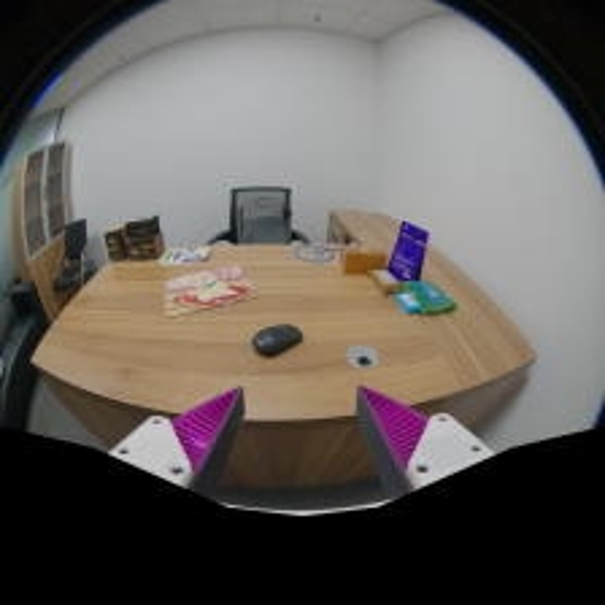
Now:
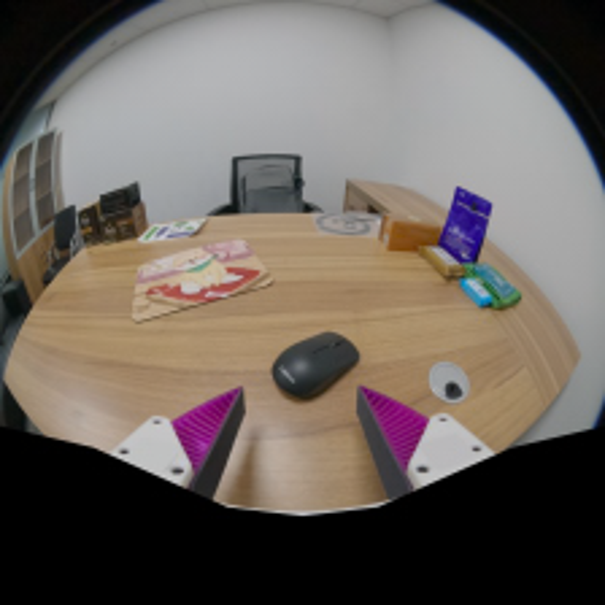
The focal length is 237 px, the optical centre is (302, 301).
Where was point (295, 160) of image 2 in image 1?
[285, 193]
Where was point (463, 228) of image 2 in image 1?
[406, 254]
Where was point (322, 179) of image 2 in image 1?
[311, 208]
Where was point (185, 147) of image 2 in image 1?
[189, 174]
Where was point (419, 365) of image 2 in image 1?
[343, 345]
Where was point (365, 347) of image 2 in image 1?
[309, 333]
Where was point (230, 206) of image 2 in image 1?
[229, 233]
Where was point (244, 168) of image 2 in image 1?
[241, 200]
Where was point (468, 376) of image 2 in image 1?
[379, 354]
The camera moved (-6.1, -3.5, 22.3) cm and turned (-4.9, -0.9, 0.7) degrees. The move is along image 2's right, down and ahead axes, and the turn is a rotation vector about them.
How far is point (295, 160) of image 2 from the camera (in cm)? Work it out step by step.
In image 1: (285, 193)
Lens distortion: too large to triangulate
Depth ≈ 123.9 cm
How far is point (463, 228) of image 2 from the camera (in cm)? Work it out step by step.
In image 1: (406, 254)
Lens distortion: too large to triangulate
Depth ≈ 48.5 cm
